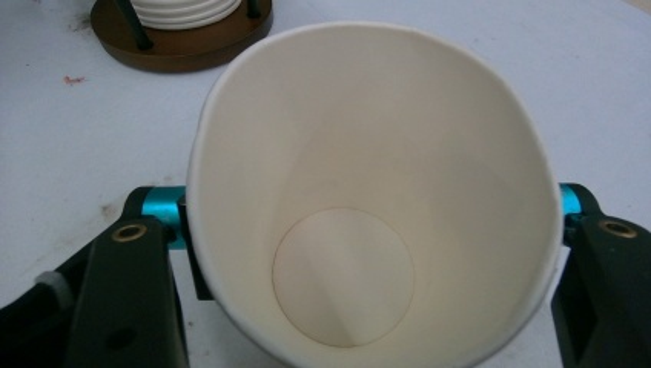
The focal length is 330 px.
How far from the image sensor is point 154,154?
15.6 centimetres

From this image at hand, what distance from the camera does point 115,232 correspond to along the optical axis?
0.067 meters

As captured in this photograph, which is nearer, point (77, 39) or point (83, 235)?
point (83, 235)

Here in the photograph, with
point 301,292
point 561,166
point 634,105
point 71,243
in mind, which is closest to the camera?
point 301,292

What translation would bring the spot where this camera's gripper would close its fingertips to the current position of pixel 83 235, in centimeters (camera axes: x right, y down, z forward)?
(-10.6, 1.4, 2.1)

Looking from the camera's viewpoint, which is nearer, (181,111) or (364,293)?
(364,293)

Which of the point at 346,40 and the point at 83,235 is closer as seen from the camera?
the point at 346,40

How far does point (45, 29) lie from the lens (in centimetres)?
20.4

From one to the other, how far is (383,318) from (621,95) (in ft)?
0.639

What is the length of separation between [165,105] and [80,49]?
0.075 metres

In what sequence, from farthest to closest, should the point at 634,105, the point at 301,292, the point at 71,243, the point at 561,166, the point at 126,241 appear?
1. the point at 634,105
2. the point at 561,166
3. the point at 71,243
4. the point at 301,292
5. the point at 126,241

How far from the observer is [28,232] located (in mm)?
133

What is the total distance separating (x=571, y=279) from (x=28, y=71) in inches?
10.15

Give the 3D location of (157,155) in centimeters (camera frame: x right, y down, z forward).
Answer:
(-7.9, -1.3, 15.5)

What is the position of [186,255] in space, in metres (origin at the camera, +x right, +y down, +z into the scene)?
(-0.050, 0.026, 0.120)

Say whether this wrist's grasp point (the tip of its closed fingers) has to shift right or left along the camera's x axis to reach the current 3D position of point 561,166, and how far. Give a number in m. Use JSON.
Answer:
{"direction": "right", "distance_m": 0.105}

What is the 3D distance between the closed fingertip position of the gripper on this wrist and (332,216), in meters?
0.012

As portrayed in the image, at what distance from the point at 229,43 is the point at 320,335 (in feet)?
0.526

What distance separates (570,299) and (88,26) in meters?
0.272

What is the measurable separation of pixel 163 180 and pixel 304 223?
0.073 m

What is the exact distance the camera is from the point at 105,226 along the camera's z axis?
0.135 m

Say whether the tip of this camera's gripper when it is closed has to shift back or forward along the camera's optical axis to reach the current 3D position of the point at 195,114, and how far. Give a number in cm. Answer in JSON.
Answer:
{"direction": "forward", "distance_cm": 5.8}

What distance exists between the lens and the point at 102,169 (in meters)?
0.150

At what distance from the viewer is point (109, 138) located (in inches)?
6.30

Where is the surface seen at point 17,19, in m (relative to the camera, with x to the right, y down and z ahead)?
(-0.193, -0.103, 0.209)

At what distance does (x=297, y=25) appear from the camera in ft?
0.701

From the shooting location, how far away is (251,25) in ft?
0.647
